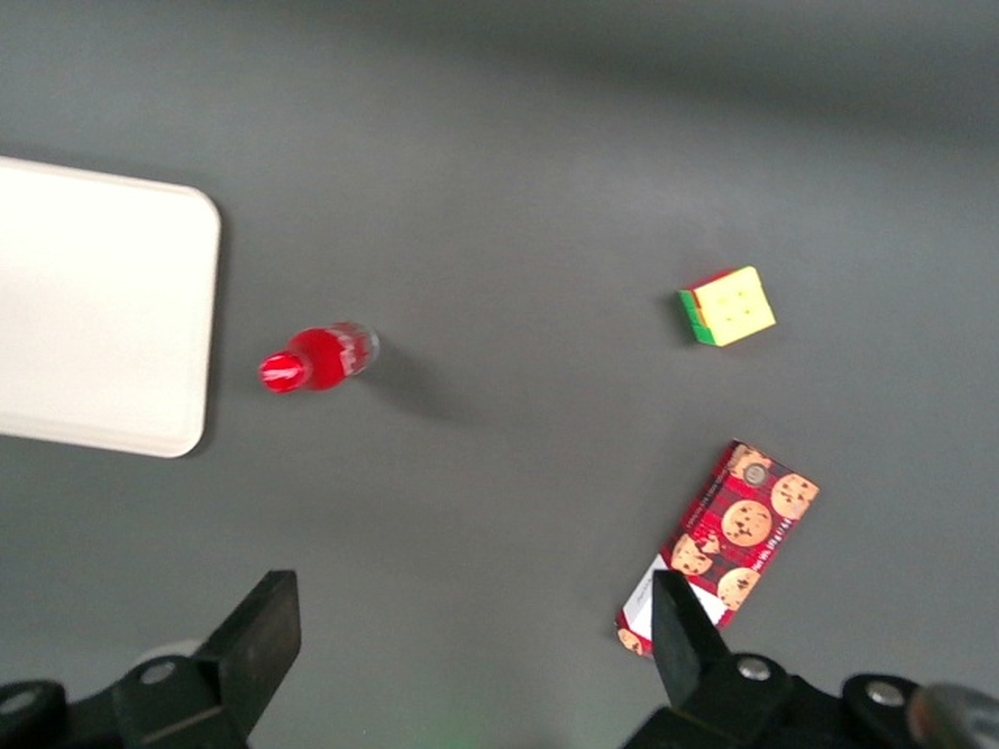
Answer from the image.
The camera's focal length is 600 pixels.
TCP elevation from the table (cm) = 45.4
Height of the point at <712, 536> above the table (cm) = 4.2
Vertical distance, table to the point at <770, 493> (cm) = 4.1
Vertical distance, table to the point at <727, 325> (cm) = 5.7
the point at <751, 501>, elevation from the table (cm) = 4.1
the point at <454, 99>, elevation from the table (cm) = 0.0
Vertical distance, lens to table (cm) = 60.0
